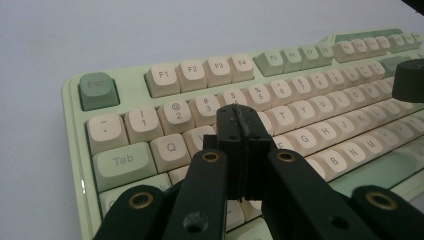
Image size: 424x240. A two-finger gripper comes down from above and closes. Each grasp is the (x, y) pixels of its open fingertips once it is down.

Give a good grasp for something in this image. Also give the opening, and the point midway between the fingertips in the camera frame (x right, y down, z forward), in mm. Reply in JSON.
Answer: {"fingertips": [[59, 101], [134, 86]], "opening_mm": 39, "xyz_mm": [-64, -15, 122]}

